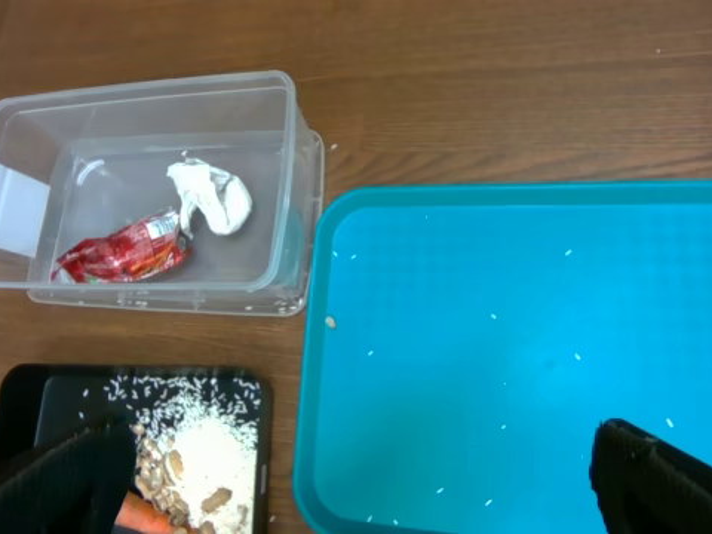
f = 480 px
> what's the forward distance to the red wrapper from the fingertips along the gripper's pointing direction
A: 35.7 cm
B: 10.0 cm
C: 18.9 cm
A: 35.7 cm
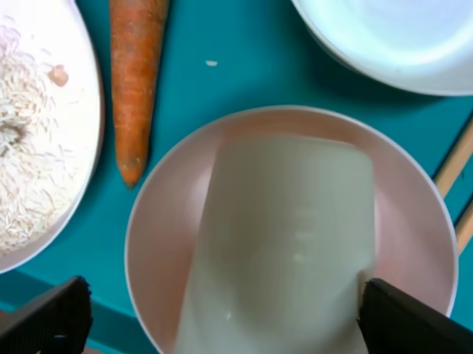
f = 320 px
> what's the forward distance to the white bowl at (440, 48) from the fingertips along the gripper's pointing direction
A: 4.0 cm
B: 8.2 cm
B: 8.2 cm
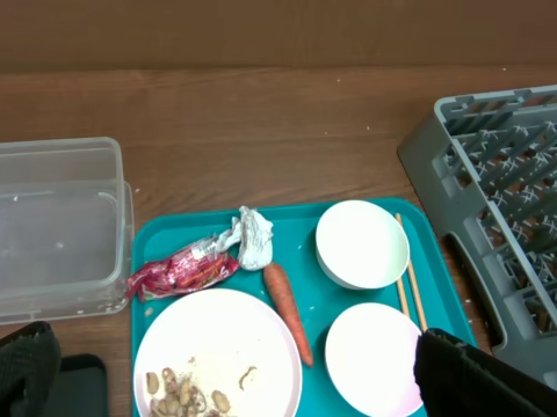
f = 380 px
> what's the forward distance to the carrot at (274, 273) from the fingertips along the gripper's pointing direction
A: 15.5 cm
B: 31.6 cm
C: 45.0 cm
D: 22.1 cm
B: 31.6 cm
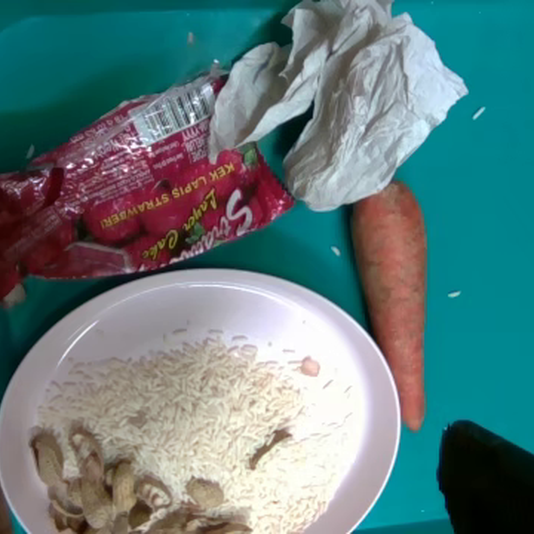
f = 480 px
> what's the forward distance to the red wrapper from the fingertips along the gripper's pointing direction
A: 27.9 cm
B: 17.0 cm
C: 10.3 cm
C: 10.3 cm
